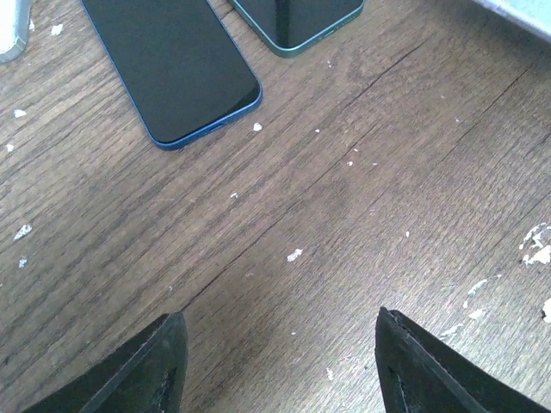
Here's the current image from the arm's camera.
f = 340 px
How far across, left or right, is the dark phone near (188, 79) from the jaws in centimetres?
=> left 5.5
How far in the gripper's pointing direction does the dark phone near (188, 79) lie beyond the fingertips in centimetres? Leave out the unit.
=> 14.2
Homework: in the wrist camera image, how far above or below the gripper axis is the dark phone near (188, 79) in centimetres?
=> up 5.8
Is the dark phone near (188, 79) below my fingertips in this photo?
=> no
